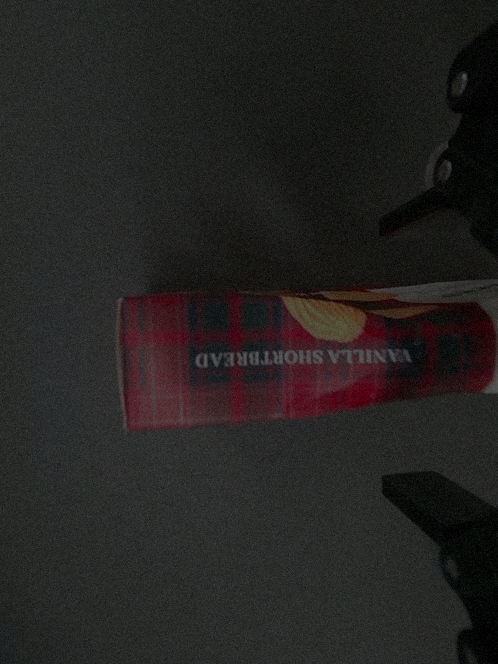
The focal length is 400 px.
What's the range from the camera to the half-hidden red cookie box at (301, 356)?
It's roughly 11.4 centimetres from the lens.

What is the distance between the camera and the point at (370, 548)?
Estimated at 24.5 centimetres.

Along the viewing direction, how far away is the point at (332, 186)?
Approximately 22.7 centimetres.

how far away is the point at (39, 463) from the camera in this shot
About 21.1 centimetres from the camera.

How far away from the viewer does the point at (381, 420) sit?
24.1 centimetres from the camera.

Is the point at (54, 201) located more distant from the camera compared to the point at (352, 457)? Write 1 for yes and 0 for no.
0

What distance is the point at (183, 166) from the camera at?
It's roughly 21.3 centimetres from the lens.

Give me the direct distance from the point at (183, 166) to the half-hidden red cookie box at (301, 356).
~14.6 centimetres

